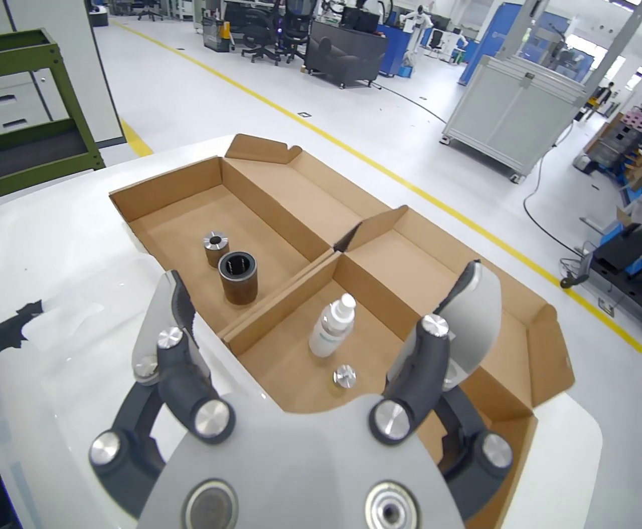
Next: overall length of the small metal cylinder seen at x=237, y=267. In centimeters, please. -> Maybe 8.1 centimeters.
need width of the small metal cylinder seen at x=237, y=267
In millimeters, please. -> That'd be about 46 millimeters.
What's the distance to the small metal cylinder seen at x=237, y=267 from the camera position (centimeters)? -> Its depth is about 34.6 centimeters.
